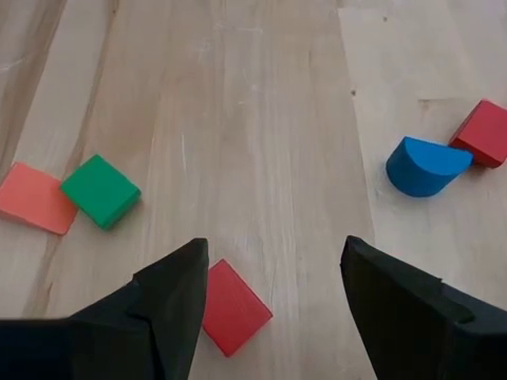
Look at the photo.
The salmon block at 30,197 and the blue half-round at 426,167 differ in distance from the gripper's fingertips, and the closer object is the blue half-round.
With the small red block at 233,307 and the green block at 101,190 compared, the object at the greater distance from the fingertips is the green block.
